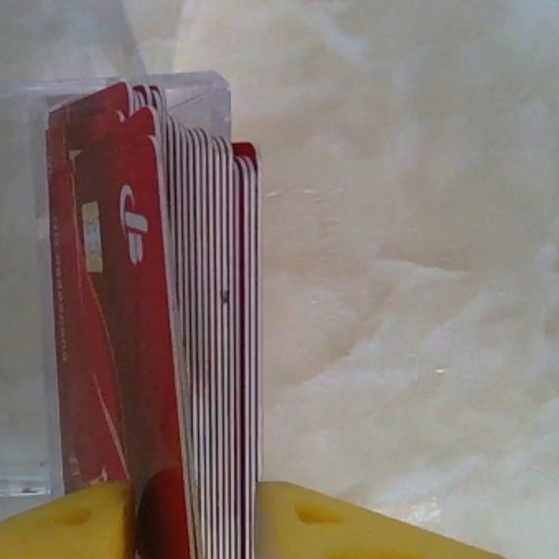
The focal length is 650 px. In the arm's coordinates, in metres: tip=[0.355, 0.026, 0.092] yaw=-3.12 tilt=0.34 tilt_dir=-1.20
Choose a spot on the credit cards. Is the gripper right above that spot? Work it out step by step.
Credit cards: at (162, 330)
Where the gripper would land: (197, 514)
Offset right in the image ≈ -0.004 m
Offset up in the image ≈ 0.027 m
Image right, in the arm's axes = (cos(yaw), sin(yaw)) = (cos(-3.12), sin(-3.12)) = (-1.000, -0.022)
Image up, in the arm's axes = (-sin(yaw), cos(yaw)) = (0.022, -1.000)
Move = offset right * image right + offset up * image up = -0.004 * (-1.000, -0.022) + 0.027 * (0.022, -1.000) = (0.005, -0.027) m
New position = tip + move = (0.355, 0.026) + (0.005, -0.027) = (0.360, -0.001) m
Distance to move = sqrt(0.005^2 + (-0.027)^2) = 0.027 m
Lined up (within 0.02 m)? 0.027 >= 0.02, so no
